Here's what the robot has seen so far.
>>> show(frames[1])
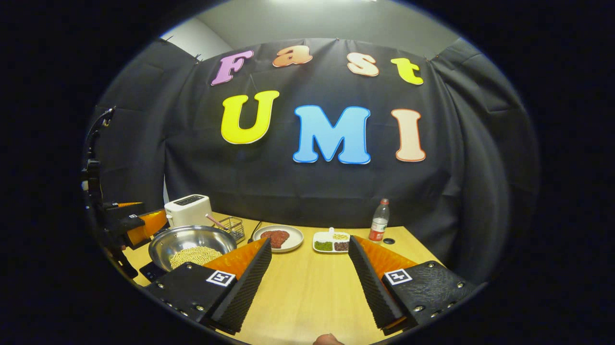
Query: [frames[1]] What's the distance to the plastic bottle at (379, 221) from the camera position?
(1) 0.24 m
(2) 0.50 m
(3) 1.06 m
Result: 2
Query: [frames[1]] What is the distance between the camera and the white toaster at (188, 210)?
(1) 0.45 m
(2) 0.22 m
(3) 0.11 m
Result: 1
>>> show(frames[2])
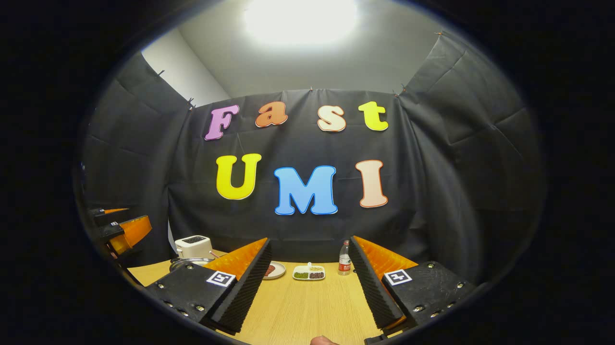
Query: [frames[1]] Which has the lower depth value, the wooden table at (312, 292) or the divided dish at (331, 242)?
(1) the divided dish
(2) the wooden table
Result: 2
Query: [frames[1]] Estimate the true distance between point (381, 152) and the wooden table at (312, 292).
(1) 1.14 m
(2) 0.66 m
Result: 2
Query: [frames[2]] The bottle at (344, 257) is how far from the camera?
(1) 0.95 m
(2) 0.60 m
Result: 2
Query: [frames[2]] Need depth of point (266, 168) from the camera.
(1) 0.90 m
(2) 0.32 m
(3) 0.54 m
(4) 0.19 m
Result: 1
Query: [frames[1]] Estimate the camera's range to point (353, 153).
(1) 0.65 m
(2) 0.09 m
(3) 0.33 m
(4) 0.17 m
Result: 1
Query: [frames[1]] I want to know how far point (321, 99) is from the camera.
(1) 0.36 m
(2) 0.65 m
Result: 2
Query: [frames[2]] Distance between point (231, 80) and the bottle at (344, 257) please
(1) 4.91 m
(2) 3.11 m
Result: 2
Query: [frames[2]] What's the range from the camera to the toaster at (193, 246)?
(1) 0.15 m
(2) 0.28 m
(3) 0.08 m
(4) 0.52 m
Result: 4
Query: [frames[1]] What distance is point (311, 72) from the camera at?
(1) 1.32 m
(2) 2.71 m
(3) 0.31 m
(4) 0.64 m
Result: 4
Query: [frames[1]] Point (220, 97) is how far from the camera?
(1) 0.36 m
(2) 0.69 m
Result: 2
